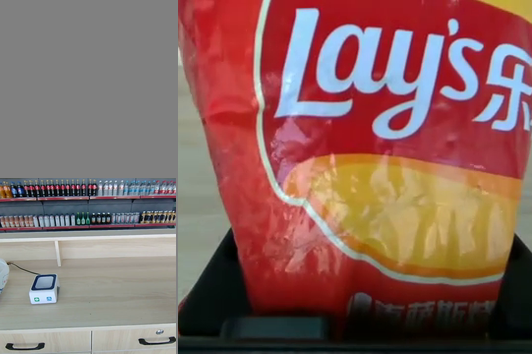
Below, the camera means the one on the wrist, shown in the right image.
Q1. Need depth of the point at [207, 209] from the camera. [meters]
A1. 0.310 meters or so.

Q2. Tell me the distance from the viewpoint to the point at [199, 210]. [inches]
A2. It's about 12.2 inches away.

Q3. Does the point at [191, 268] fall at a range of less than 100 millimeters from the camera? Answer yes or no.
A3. No

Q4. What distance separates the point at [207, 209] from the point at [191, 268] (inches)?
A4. 2.6 inches or so.

